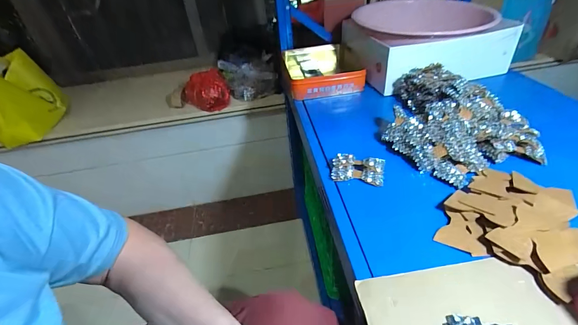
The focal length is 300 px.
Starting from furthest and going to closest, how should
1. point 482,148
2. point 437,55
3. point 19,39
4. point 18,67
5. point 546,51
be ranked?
point 19,39
point 546,51
point 18,67
point 437,55
point 482,148

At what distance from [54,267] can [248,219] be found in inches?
44.59

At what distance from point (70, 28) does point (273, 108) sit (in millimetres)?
1165

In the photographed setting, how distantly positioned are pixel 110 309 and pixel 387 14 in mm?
1090

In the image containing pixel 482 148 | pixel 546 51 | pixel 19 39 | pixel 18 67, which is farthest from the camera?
pixel 19 39

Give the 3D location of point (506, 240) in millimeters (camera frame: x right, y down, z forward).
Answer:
(276, 99, 377)

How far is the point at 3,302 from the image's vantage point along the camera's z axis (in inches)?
7.66

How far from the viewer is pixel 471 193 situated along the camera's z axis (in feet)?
1.51

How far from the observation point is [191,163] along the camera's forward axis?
137.3cm

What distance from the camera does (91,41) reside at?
4.962 ft

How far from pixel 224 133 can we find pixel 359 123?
2.338 ft

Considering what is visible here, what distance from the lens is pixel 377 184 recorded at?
501 mm

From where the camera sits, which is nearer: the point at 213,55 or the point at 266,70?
the point at 266,70

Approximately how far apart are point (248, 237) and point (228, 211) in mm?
192

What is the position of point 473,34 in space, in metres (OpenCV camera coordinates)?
(0.443, -0.308, 0.715)

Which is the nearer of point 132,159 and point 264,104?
point 264,104

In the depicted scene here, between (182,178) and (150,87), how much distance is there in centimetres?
54.8

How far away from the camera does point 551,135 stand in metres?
0.61

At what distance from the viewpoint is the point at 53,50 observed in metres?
1.49

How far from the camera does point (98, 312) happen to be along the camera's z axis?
22.75 inches

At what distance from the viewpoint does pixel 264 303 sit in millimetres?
375

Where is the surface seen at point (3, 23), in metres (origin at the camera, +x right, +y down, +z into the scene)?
(-1.336, -0.652, 1.394)

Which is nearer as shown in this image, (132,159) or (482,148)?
(482,148)
